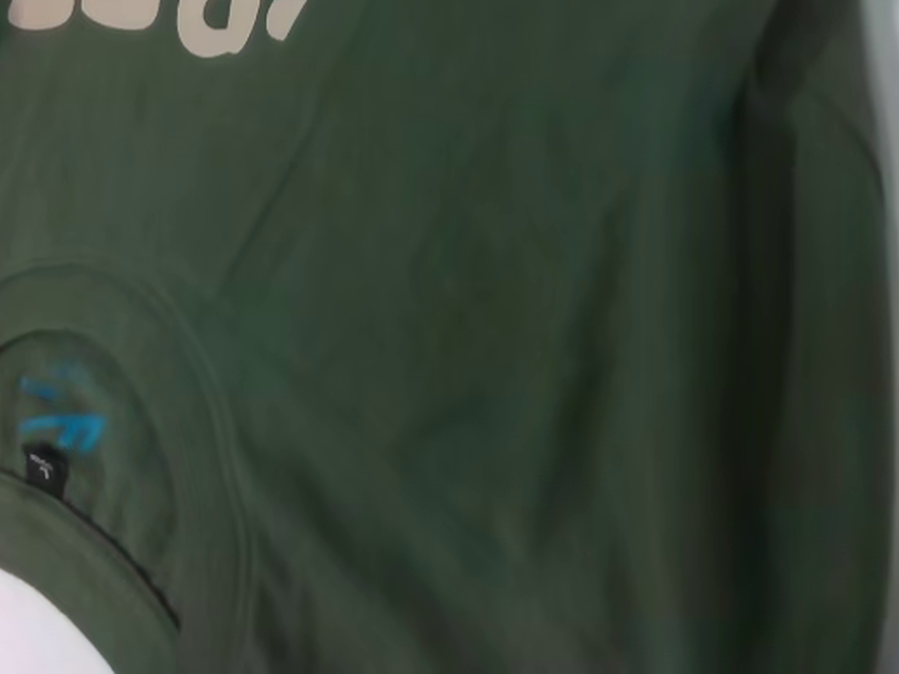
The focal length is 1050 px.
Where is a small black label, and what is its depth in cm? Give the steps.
Location: (47, 469)
Endpoints: (45, 443), (45, 490)
Size in pixels = 490 - 443 = 47 px
Physical size ≈ 1.4 cm
Distance = focal length * physical size / size in pixels = 1050 * 1.4 / 47 = 31.3 cm
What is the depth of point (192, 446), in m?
0.285
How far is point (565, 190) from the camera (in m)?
0.227
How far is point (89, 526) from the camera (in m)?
0.306
